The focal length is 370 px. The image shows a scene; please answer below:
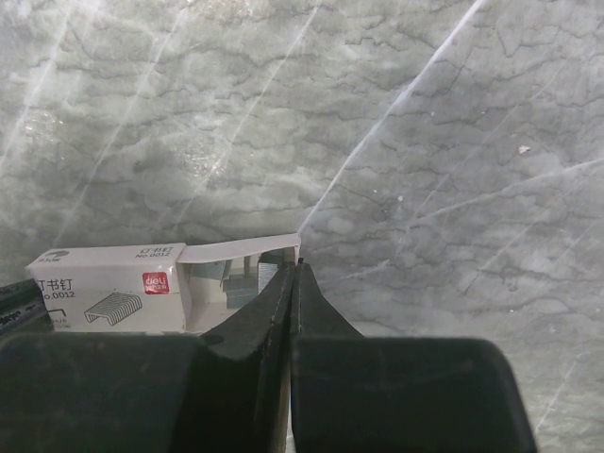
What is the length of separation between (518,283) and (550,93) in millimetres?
78

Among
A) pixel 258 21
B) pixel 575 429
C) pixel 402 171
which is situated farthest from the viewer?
pixel 575 429

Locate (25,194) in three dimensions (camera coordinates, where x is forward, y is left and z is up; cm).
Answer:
(14.1, 10.9, 1.1)

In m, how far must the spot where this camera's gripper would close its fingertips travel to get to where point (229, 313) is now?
0.032

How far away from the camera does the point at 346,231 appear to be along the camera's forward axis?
14.9 cm

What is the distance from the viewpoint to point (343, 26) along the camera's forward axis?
120mm

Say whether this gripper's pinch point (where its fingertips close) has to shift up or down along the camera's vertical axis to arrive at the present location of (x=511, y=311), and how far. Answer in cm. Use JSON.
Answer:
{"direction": "down", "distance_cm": 2.1}

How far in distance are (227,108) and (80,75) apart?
1.98 inches

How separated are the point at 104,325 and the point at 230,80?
0.330ft

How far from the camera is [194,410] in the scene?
0.035 meters

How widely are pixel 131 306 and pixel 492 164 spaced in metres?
0.143

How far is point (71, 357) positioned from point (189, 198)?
0.114m

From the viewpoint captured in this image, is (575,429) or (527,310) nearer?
(527,310)

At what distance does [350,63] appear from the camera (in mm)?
124

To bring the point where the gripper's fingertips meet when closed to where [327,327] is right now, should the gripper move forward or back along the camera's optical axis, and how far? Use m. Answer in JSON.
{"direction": "back", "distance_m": 0.066}

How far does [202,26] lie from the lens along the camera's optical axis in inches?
4.71

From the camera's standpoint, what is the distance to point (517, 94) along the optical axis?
5.07 inches

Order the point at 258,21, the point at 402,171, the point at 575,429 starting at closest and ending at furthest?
the point at 258,21 < the point at 402,171 < the point at 575,429

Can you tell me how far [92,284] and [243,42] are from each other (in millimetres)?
99

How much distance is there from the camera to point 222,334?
0.078 meters

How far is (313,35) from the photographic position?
0.397 ft

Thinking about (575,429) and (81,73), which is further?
(575,429)

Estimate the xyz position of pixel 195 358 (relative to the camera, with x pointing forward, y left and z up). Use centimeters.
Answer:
(3.4, 1.0, -1.2)

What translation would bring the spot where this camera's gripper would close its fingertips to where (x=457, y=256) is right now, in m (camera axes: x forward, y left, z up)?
(0.004, -0.067, 0.005)

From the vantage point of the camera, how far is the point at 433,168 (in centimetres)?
13.9

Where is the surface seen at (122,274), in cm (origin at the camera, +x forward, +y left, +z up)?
(13.0, 6.6, -1.7)

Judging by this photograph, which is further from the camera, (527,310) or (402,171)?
(527,310)
